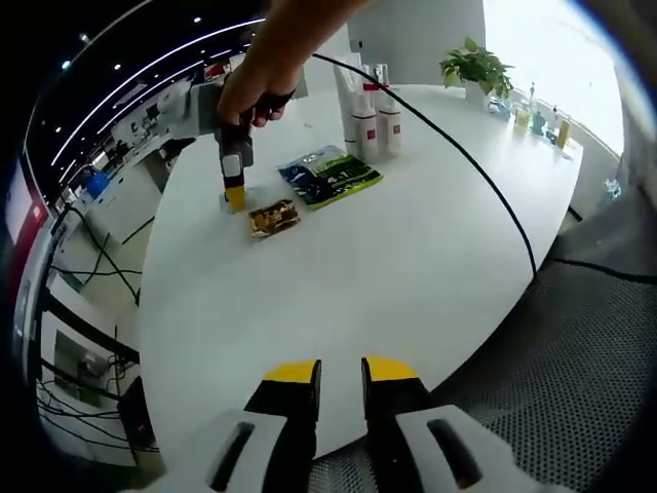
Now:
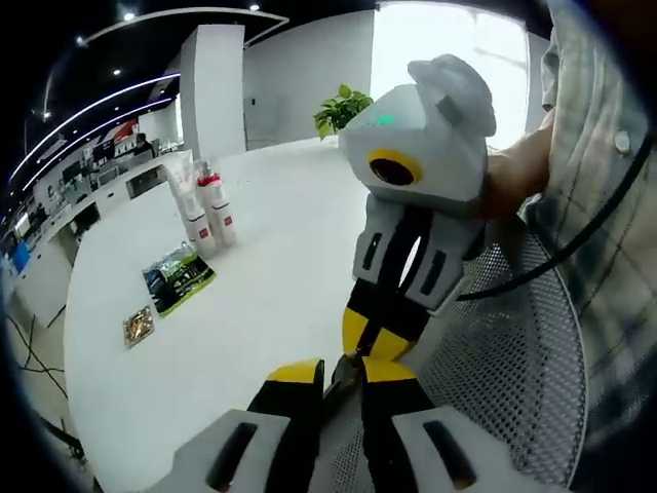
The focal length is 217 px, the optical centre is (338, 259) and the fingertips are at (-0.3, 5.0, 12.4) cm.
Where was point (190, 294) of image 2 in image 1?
[351, 191]
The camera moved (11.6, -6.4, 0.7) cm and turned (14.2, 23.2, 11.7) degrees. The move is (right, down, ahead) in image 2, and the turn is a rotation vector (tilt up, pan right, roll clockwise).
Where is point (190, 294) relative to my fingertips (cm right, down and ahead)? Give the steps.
In image 1: (351, 191)
Lens distortion: too large to triangulate
Estimated depth ≈ 26.8 cm
Right of the camera ≈ -22.3 cm
Down from the camera ≈ 5.3 cm
Offset = (right, down, depth) - fingertips = (-22.3, 5.3, 26.8) - (-0.3, 5.0, 12.4) = (-22.0, 0.3, 14.4) cm
Would closing now pinch that exact spot? no
